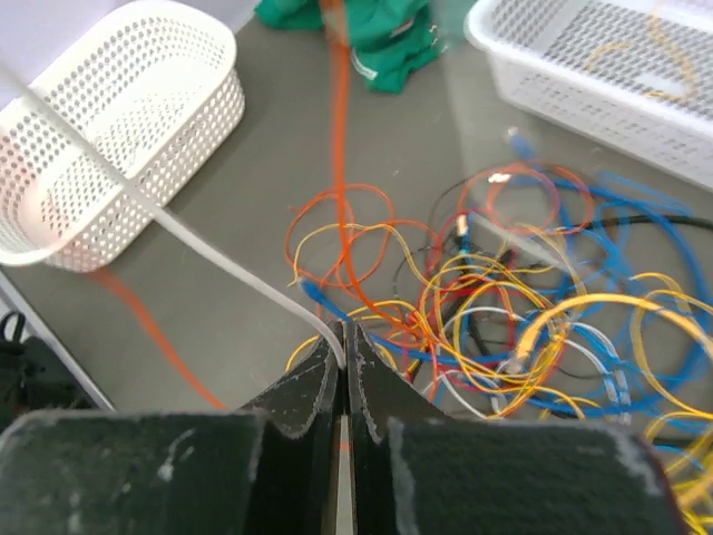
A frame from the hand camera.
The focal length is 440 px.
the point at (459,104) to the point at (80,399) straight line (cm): 51.8
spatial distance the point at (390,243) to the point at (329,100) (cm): 21.8
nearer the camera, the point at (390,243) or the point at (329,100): point at (390,243)
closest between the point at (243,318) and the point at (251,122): point at (243,318)
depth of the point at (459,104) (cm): 50.2
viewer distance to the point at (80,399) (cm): 44.0
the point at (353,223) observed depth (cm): 46.8
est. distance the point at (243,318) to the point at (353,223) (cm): 15.2
